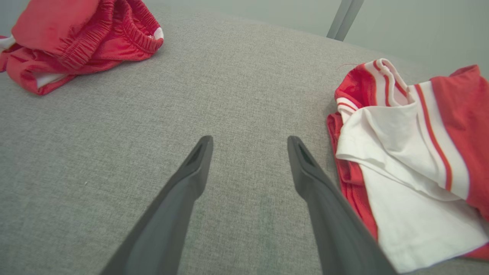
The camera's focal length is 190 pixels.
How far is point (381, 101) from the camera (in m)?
0.163
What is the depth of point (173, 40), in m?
0.257
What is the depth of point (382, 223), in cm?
12.3
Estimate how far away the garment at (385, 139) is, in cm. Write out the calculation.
Real span ≈ 16.9 cm
Edge pixels: (353, 70), (441, 260)
Apparent span = √((441 - 353)² + (260 - 70)²) = 209 px
Depth = focal length × real span / apparent span = 190 × 16.9 / 209 = 15.4 cm
